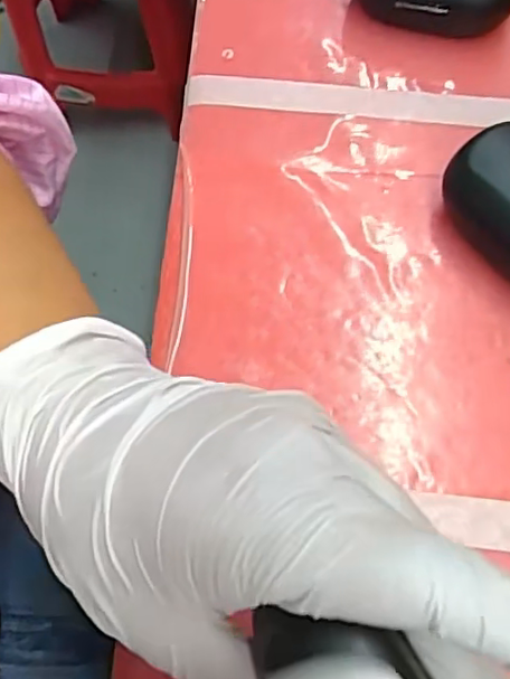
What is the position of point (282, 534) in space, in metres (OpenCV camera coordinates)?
(0.006, 0.040, 0.137)

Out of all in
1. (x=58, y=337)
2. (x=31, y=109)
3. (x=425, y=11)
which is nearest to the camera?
(x=58, y=337)

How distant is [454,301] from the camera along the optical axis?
0.299m

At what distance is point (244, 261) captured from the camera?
0.314 metres

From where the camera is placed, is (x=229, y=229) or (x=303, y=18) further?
(x=303, y=18)

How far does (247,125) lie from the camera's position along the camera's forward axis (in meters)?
0.349

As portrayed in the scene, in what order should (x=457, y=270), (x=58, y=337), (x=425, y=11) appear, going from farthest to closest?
(x=425, y=11) > (x=457, y=270) > (x=58, y=337)

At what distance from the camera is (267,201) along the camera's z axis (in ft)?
1.069

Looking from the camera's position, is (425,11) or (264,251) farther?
(425,11)

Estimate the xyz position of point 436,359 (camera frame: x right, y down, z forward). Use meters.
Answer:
(0.078, 0.009, 0.288)

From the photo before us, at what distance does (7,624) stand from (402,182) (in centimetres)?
26.6

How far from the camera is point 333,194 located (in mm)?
327

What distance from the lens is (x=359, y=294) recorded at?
0.303 metres

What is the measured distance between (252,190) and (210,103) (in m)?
0.062

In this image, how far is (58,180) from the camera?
32.2cm

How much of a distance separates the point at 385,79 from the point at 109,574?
292mm

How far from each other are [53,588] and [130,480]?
0.173 m

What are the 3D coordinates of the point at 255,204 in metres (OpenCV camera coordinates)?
(0.001, -0.064, 0.326)

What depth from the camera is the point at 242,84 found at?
360 millimetres

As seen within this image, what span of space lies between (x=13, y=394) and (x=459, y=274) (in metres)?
0.202

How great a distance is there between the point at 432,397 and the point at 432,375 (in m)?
0.010

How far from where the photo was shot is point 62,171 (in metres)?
0.319
